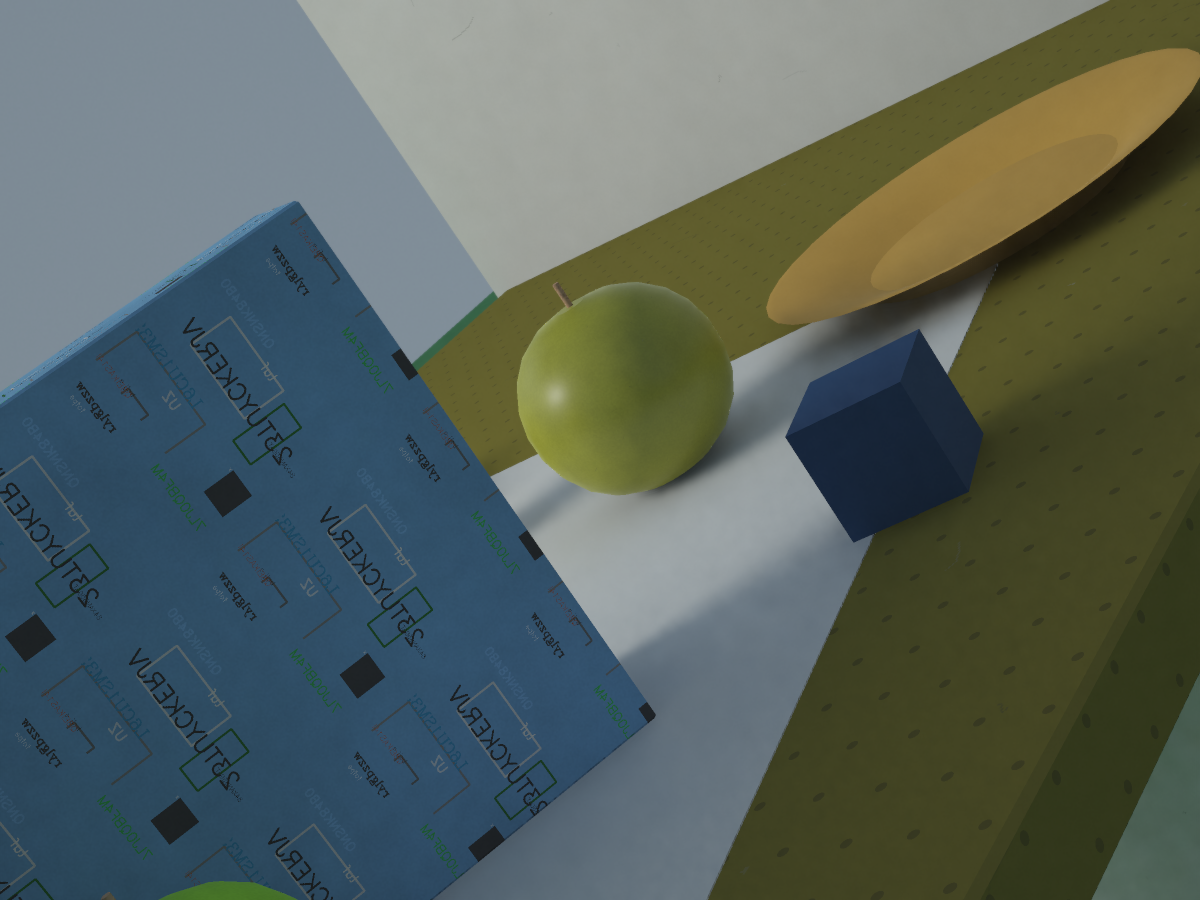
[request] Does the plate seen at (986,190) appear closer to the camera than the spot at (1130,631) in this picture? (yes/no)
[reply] no
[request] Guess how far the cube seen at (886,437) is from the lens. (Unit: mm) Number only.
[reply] 545
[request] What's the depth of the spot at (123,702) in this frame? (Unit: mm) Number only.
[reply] 487
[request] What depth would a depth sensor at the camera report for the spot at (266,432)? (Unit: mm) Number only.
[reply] 496
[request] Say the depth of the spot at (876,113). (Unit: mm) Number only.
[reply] 1130
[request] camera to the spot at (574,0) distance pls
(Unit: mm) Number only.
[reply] 1202
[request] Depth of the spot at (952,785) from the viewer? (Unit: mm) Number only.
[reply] 411
